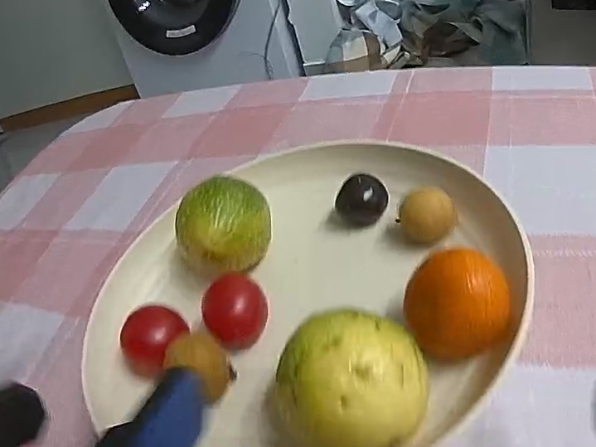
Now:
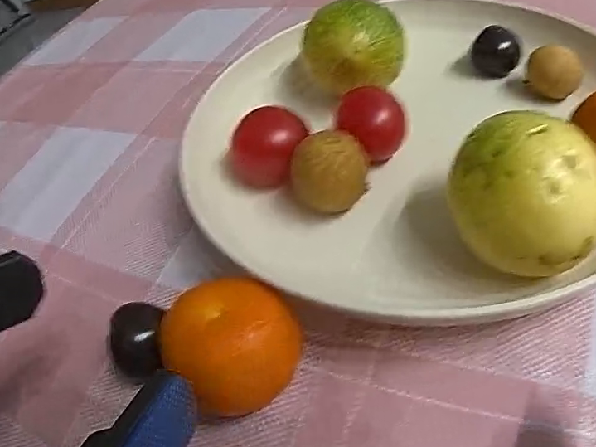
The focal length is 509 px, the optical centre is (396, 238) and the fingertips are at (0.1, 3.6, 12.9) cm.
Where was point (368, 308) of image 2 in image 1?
out of view
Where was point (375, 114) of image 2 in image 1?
[234, 304]
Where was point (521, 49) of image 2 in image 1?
[387, 193]
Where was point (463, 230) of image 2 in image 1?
[293, 431]
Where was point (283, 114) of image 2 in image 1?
[159, 311]
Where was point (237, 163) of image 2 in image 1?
[127, 359]
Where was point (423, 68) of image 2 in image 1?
[296, 229]
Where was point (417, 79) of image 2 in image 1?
[289, 243]
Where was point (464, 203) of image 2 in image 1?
[287, 410]
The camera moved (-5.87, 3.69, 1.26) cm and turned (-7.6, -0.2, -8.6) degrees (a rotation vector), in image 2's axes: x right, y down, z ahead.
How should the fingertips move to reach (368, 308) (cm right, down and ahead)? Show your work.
Same point in image 1: out of view, so can't triangulate
Estimated depth ≈ 13.3 cm
Right of the camera = (x − centre x) × depth / focal length = (368 − 396) × 13.3 / 509 = -0.7 cm
Down from the camera = (y − centre y) × depth / focal length = (308 − 238) × 13.3 / 509 = 1.8 cm
From the fingertips = (right, down, depth) − fingertips = (-0.7, 1.8, 13.3) − (0.1, 3.6, 12.9) = (-0.8, -1.8, 0.4) cm
If I closed now, would that point be between the fingertips? maybe
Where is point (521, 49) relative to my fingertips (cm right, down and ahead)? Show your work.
Same point in image 1: (387, 193)
Lens distortion: too large to triangulate
Estimated depth ≈ 22.8 cm
Right of the camera ≈ 6.0 cm
Down from the camera ≈ -9.1 cm
From the fingertips = (right, down, depth) − fingertips = (6.0, -9.1, 22.8) − (0.1, 3.6, 12.9) = (5.9, -12.7, 9.9) cm
If I closed now, would that point be between the fingertips? no
